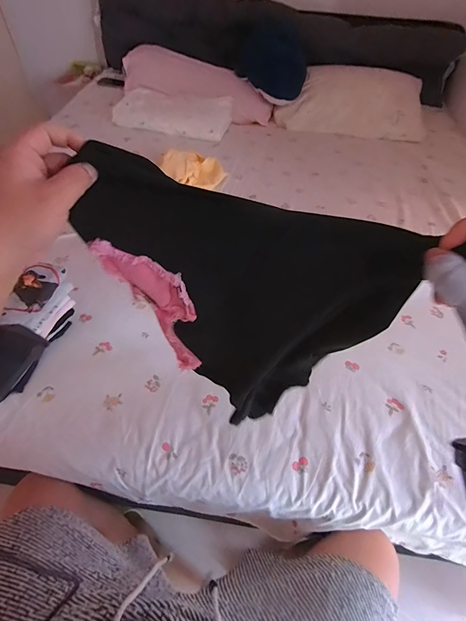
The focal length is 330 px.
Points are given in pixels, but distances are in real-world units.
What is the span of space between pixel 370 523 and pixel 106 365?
546mm

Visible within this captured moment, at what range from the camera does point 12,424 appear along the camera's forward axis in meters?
0.578

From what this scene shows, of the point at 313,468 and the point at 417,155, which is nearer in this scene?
the point at 313,468

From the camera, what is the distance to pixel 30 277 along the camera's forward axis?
0.643m

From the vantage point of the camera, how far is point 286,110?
4.948 feet

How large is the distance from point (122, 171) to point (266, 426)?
47.1 cm

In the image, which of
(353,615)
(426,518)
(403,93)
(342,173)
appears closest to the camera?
(353,615)

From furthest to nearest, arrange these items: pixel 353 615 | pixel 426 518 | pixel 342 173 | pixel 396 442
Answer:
pixel 342 173
pixel 396 442
pixel 426 518
pixel 353 615

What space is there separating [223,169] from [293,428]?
3.132 ft

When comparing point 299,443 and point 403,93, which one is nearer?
point 299,443

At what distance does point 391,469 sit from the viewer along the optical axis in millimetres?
560

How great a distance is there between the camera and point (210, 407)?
63.3 centimetres

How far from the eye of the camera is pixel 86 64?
5.885ft

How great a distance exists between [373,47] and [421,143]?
0.469 m

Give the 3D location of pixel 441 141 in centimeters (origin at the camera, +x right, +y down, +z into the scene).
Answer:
(88.3, -71.5, 141.4)

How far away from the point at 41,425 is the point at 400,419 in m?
0.643

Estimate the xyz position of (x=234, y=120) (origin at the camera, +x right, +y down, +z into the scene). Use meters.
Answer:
(0.009, -0.861, 1.511)

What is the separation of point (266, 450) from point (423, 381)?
0.350 metres

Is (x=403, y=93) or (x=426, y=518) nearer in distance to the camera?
(x=426, y=518)

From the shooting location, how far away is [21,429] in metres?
0.577

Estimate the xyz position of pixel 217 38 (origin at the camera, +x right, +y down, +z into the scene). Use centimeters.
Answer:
(-7.2, -126.2, 154.8)

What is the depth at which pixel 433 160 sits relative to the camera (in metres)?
1.333

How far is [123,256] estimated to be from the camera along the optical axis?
0.314 metres
